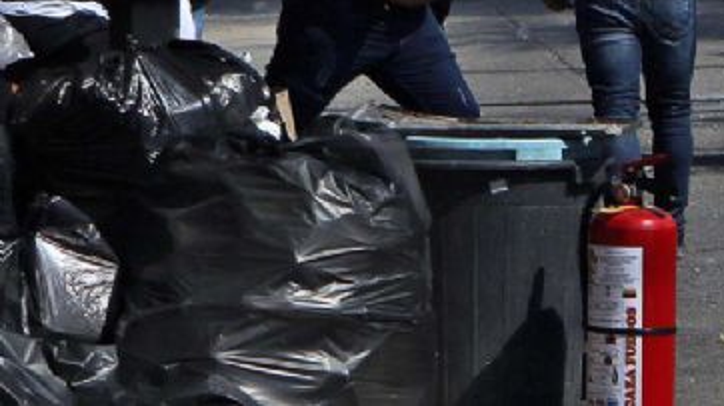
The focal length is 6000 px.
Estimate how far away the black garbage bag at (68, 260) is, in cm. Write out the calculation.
Opposite edges: (62, 198), (62, 340)
Actual size ≈ 27.8 cm
Size in pixels = 340 - 198 = 142 px
Distance from the camera = focal length · actual size / size in pixels = 6000 · 27.8 / 142 = 1174.6 cm
